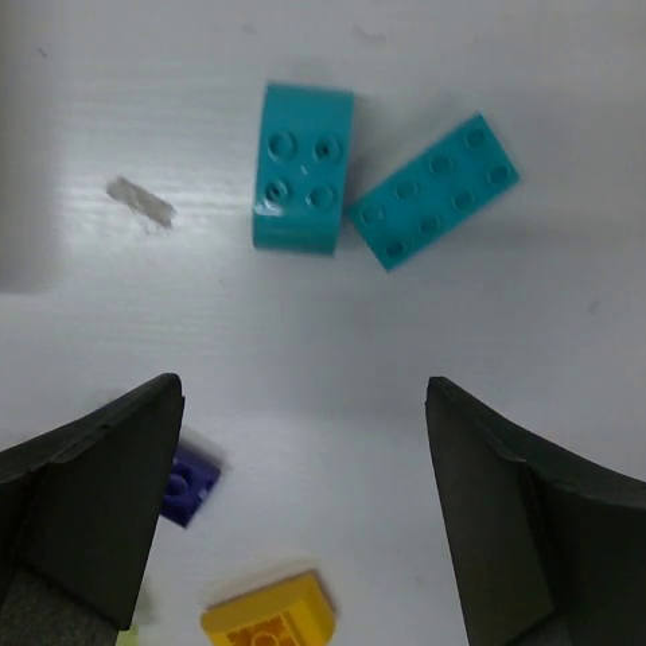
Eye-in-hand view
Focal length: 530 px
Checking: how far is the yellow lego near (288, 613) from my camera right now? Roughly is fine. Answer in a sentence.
The yellow lego near (288, 613) lies at roughly 25 cm from the camera.
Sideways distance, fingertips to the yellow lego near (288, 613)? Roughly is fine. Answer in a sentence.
To line the gripper up with the yellow lego near (288, 613), it needs to move 1 cm left.
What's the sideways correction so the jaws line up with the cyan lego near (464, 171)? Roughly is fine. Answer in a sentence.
Centering the tool tip on the cyan lego near (464, 171) calls for a sideways translation of 6 cm right.
